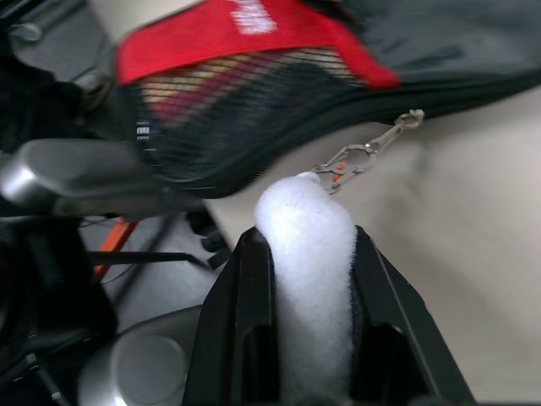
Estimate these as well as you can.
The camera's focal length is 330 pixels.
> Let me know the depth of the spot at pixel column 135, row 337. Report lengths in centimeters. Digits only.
30.0
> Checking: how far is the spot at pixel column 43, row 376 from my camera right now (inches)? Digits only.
11.0
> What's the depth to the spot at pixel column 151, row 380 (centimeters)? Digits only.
28.4
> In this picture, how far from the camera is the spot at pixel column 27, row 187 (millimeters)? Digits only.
359
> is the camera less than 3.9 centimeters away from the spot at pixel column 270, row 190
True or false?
False
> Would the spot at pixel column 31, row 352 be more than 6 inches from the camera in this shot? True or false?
True
